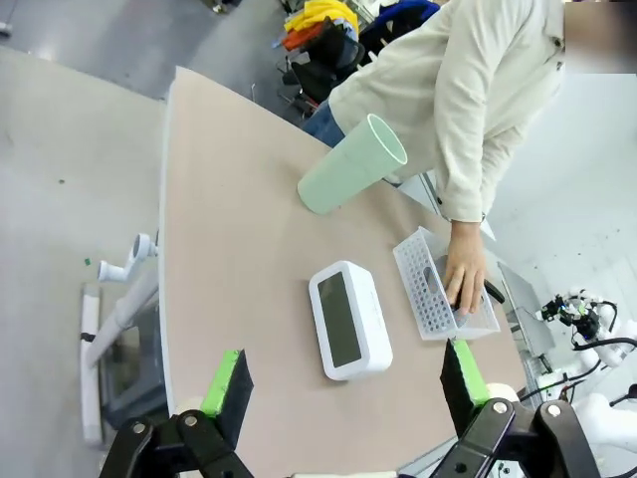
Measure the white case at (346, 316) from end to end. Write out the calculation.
Real size ~ 13.9 cm
Edges: (333, 263), (361, 375)
Size in pixels = sqrt((361 - 333)**2 + (375 - 263)**2) = 115 px
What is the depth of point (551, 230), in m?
3.082
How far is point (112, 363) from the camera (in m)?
0.861
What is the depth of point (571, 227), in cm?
293.1
